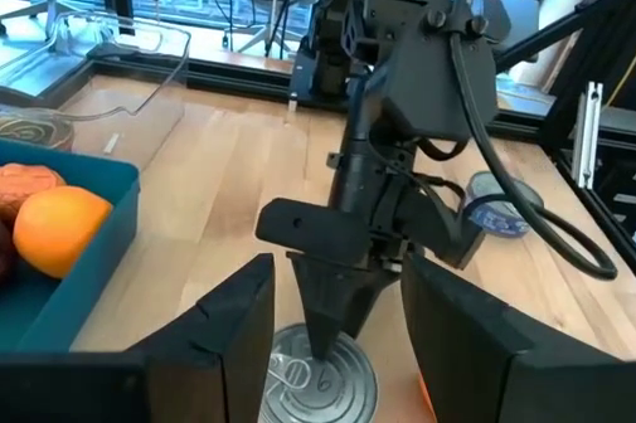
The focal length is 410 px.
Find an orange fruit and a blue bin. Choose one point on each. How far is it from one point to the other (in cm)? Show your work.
Orange fruit: at (63, 213), depth ≈ 31.4 cm
Blue bin: at (10, 330), depth ≈ 30.2 cm
Difference across the image ≈ 9.3 cm
Depth difference = 31.4 - 30.2 = 1.2 cm
Distance = √(difference across the image² + depth difference²) = √(9.3² + 1.2²) = 9.4 cm
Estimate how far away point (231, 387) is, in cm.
6.4
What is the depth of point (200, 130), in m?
0.555
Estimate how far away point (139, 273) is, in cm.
35.8
